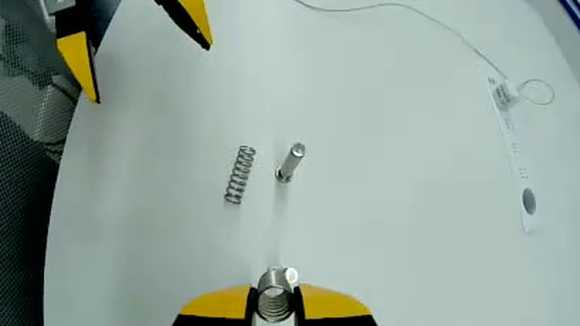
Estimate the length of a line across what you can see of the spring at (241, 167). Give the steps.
True span: about 5.1 cm
Edges: (231, 201), (248, 147)
Apparent span = sqrt((248 - 231)^2 + (201 - 147)^2) = 57 px
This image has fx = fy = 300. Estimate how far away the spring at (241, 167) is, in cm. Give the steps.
Depth = focal length * true span / apparent span = 300 * 5.1 / 57 = 26.8 cm
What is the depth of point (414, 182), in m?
0.299
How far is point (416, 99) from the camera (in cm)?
35.0
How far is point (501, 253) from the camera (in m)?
0.279
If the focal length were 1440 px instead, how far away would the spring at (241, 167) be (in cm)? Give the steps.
Depth = focal length * true span / apparent span = 1440 * 5.1 / 57 = 128.8 cm
